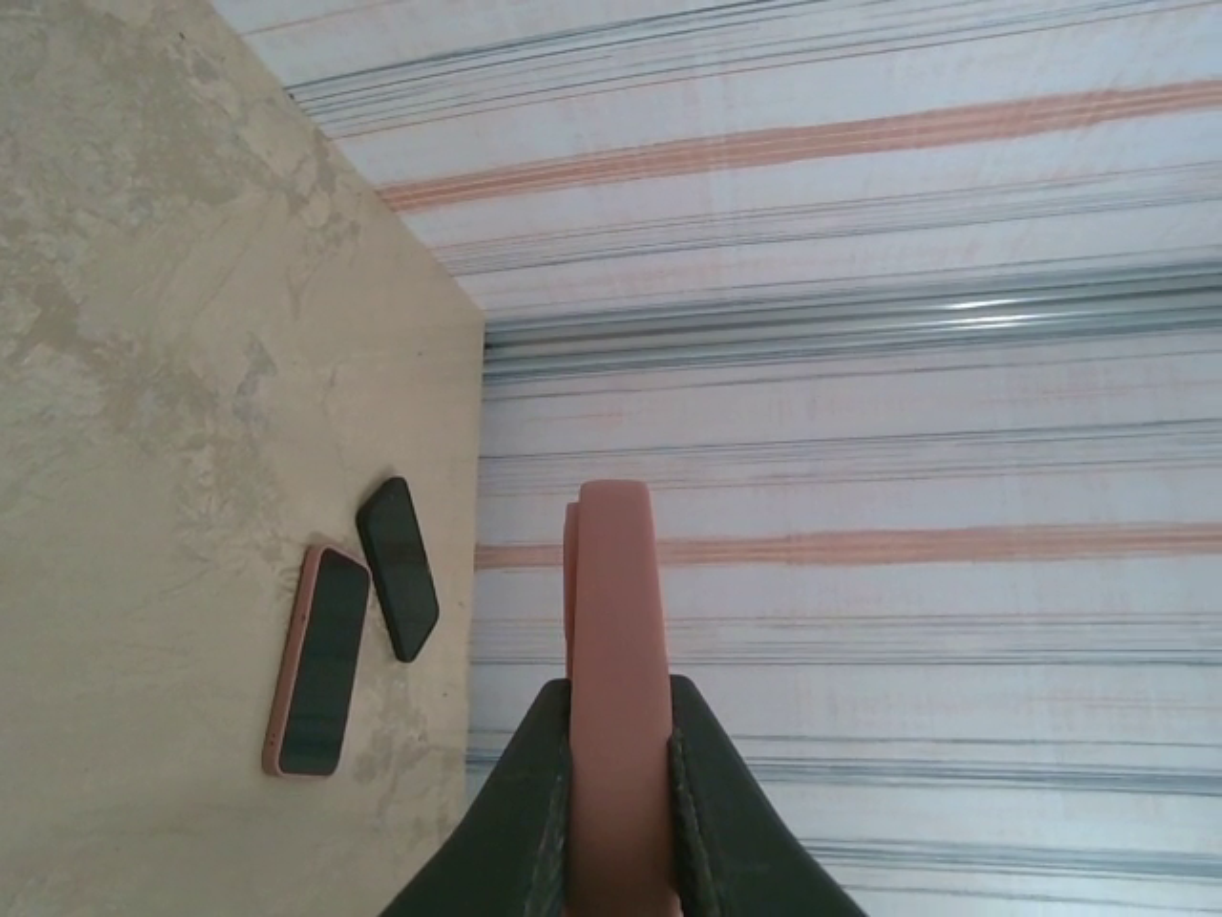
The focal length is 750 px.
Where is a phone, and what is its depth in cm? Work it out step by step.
Position in the image: (302, 746)
Edge pixels: (297, 774), (343, 553)
Size in pixels = √((343 - 297)² + (774 - 553)²) = 226 px
Actual size ≈ 14.6 cm
Depth = focal length × actual size / size in pixels = 750 × 14.6 / 226 = 48.5 cm
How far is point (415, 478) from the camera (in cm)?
67.4
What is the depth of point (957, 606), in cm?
76.0
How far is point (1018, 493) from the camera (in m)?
0.773
